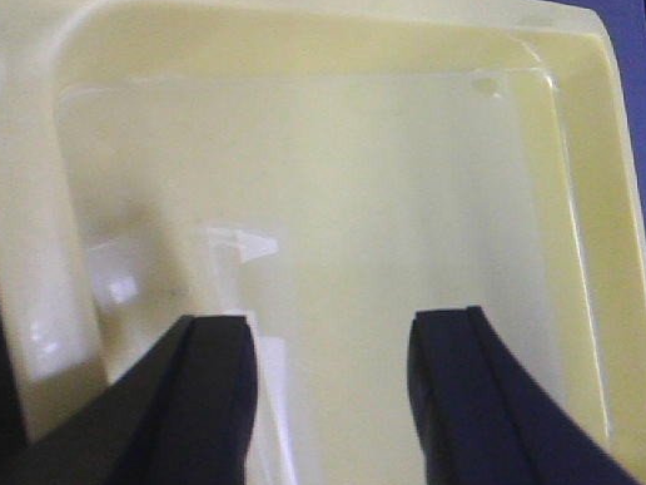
The distance from the camera to the surface at x=548, y=115 is 13.7 inches.
Looking at the surface at x=273, y=291 and the surface at x=125, y=250, the camera sits closer to the surface at x=125, y=250.
The estimated depth of the surface at x=251, y=253 from the camera is 7.5 inches.
Ranking the surface at x=307, y=277 and the surface at x=213, y=389 by depth, the farther comes out as the surface at x=307, y=277.
The segment joining the surface at x=307, y=277 and the surface at x=273, y=291 has a length of 0.6 inches.
The depth of the surface at x=29, y=11 is 4.6 inches.
distance from the surface at x=29, y=11 to the surface at x=213, y=389 is roughly 3.1 inches
